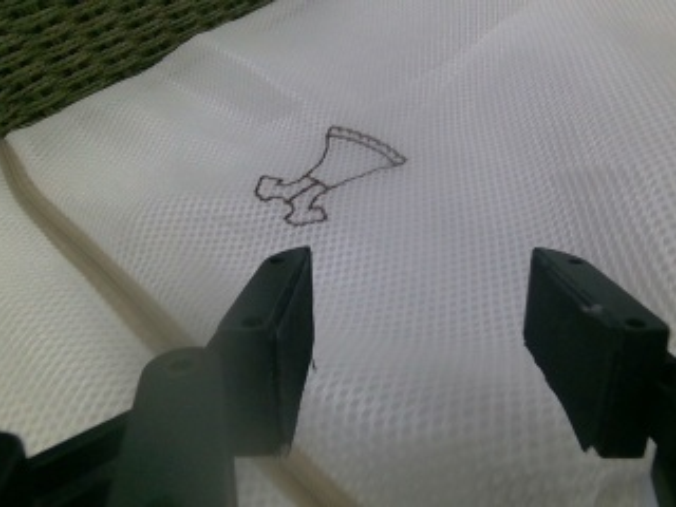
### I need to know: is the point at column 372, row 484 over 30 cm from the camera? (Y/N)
N

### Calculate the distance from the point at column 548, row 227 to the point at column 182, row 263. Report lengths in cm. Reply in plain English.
It's about 16.2 cm.

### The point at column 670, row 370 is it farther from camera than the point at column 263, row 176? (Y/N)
N

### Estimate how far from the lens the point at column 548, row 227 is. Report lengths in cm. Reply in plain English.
19.1 cm.

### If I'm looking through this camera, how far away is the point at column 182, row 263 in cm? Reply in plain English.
Its depth is about 21.3 cm.

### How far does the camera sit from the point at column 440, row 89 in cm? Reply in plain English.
Somewhere near 27.4 cm.

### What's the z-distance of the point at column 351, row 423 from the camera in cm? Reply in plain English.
It's about 14.3 cm away.

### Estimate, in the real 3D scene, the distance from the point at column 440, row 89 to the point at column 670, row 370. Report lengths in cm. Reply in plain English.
About 24.0 cm apart.

